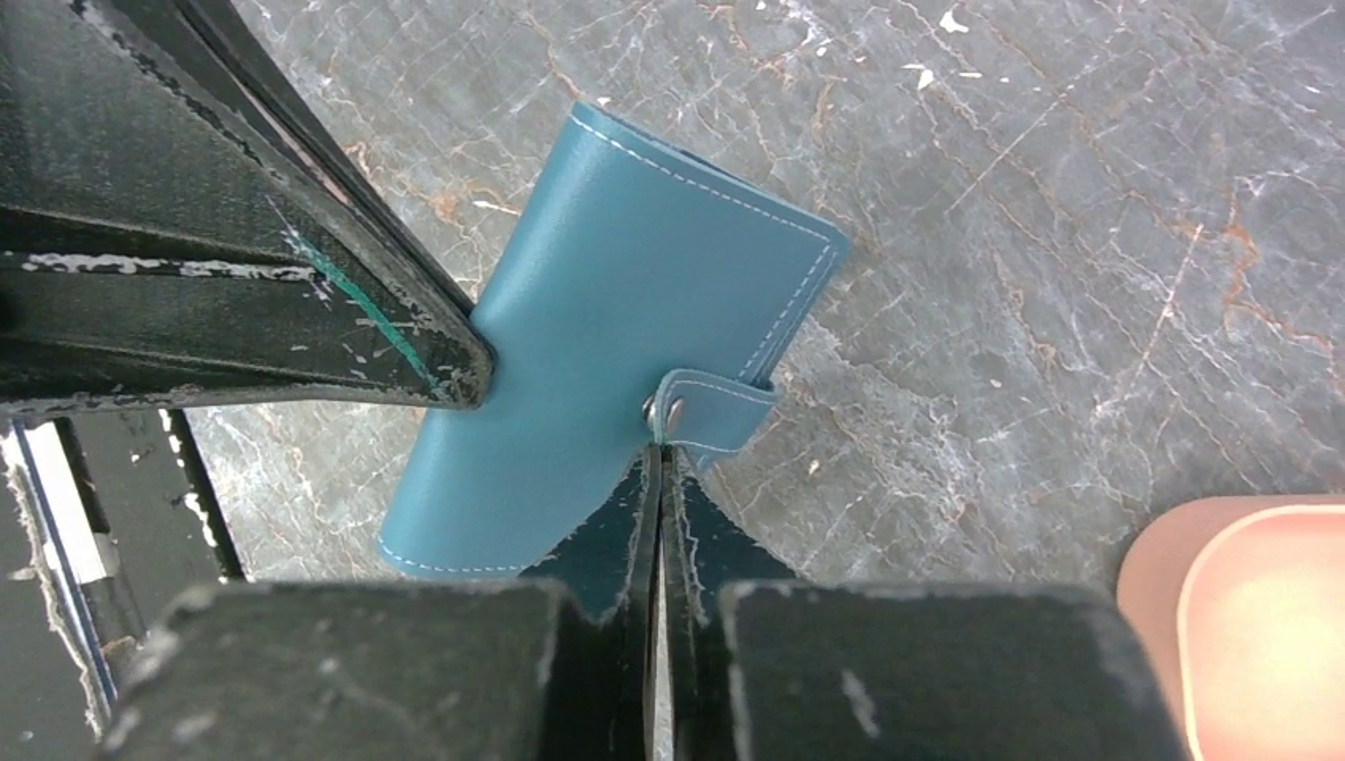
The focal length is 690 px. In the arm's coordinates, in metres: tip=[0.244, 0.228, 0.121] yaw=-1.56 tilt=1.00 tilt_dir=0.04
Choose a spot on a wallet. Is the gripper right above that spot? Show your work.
Wallet: pixel (660, 276)
Spot straight below the gripper: (682, 458)
Gap right in the image ≈ 0.001 m
Gap up in the image ≈ 0.034 m
Image right, in the arm's axes = (cos(yaw), sin(yaw)) = (cos(-1.56), sin(-1.56)) = (0.011, -1.000)
Image up, in the arm's axes = (-sin(yaw), cos(yaw)) = (1.000, 0.011)
Move = gap right × image right + gap up × image up = 0.001 × (0.011, -1.000) + 0.034 × (1.000, 0.011) = (0.034, -0.001) m
Goal = tip + move = (0.244, 0.228) + (0.034, -0.001) = (0.278, 0.227) m
Length of the move = √(0.034² + (-0.001)²) = 0.034 m
Lined up (within 0.02 m)? 0.034 ≥ 0.02, so no
